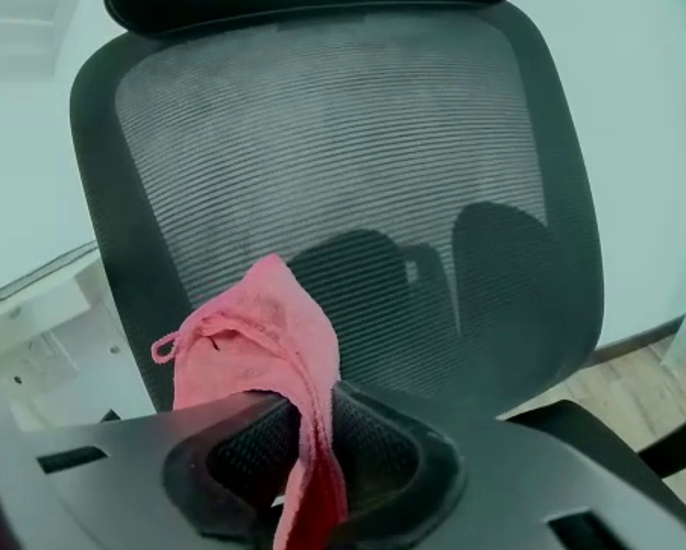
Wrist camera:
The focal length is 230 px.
### Tell me the distance from the camera to the pink cloth @ (257, 348).
A) 26 mm
B) 214 mm
C) 52 mm
D) 106 mm
D

### How far are the spot at pixel (462, 125) and the spot at pixel (349, 88) from each other?
A) 97 mm
B) 63 mm
C) 41 mm
A

### What is the depth value of the spot at pixel (405, 88)?
A) 73 mm
B) 155 mm
B

### If you measured straight from the pink cloth @ (257, 348) to the spot at pixel (169, 386) with a ruler, what would you get?
A) 199 mm
B) 63 mm
C) 351 mm
D) 112 mm
D

### What's the distance from my viewpoint to the spot at pixel (201, 260)?
A) 144 mm
B) 314 mm
A

### If I'm looking through this camera, how far away is the spot at pixel (462, 125)?
A) 354 mm
B) 162 mm
C) 74 mm
D) 774 mm
B

### Given 210 mm, is the spot at pixel (349, 88) nearer the camera than that?
A) No
B) Yes
B

